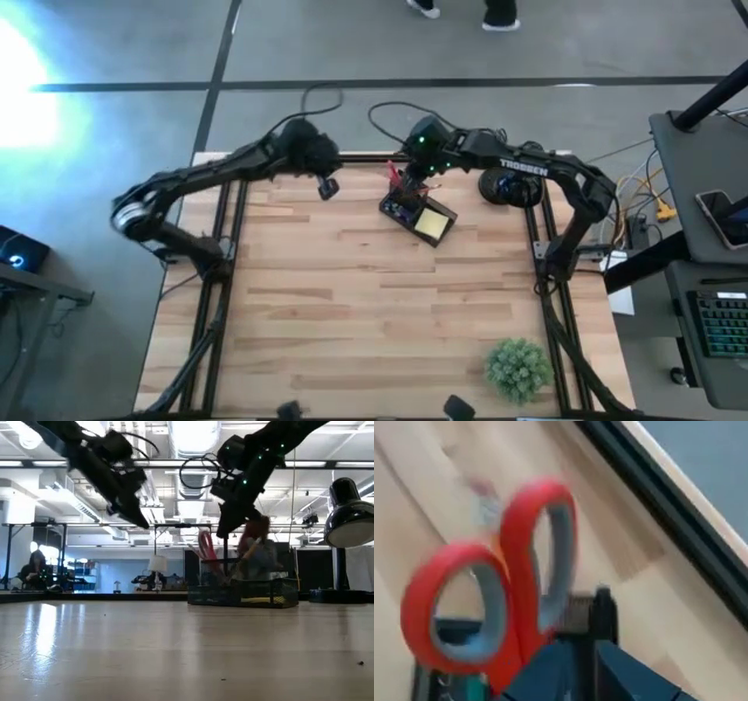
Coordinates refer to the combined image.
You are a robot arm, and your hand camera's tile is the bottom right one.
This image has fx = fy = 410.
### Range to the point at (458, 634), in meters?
Roughly 0.265 meters.

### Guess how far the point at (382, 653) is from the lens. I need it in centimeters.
Roughly 26.0 centimeters.

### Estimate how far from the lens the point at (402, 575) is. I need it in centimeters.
Roughly 28.0 centimeters.

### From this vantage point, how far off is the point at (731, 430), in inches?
Roughly 55.8 inches.

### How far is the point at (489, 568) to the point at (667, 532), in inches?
Roughly 7.9 inches.

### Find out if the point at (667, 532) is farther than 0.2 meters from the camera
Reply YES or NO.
YES.

